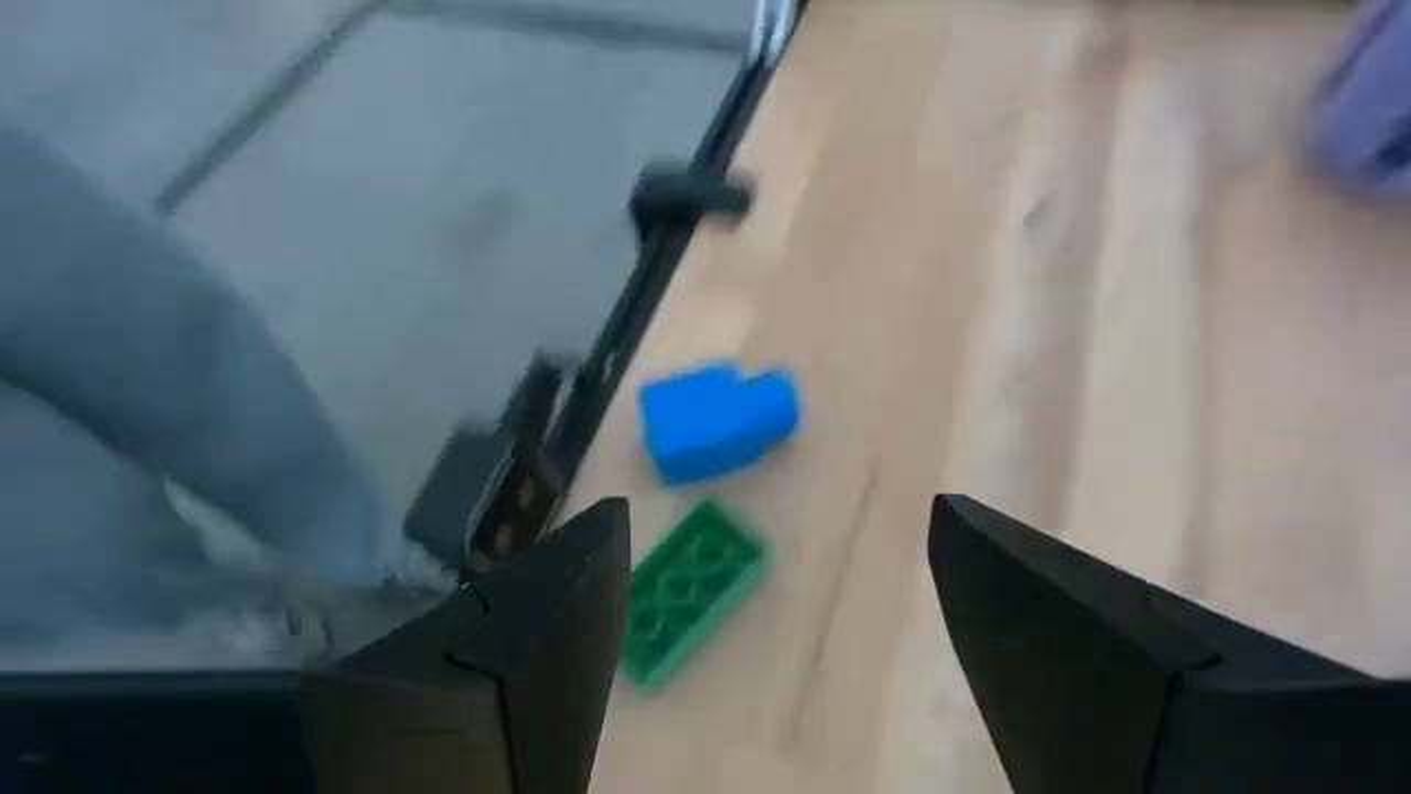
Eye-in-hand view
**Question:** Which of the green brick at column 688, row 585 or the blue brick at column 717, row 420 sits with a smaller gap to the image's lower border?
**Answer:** the green brick

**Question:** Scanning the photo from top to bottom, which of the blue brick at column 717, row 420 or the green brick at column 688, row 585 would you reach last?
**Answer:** the green brick

